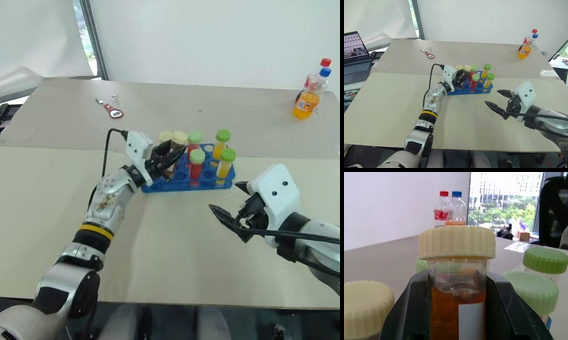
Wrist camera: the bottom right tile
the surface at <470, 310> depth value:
8.0 centimeters
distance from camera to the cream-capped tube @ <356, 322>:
7.9 centimeters
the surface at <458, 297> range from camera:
8.0 centimeters
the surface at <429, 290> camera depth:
8.1 centimeters
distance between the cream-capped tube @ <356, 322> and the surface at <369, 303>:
0.9 centimeters
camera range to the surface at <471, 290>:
8.1 centimeters
